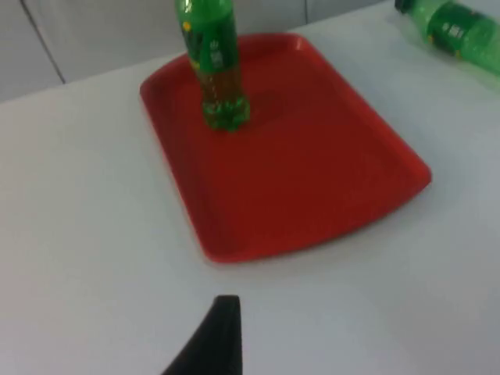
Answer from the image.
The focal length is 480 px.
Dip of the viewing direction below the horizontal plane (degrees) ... 48
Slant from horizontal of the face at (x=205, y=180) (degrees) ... 1
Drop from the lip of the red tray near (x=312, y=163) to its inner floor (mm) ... 14
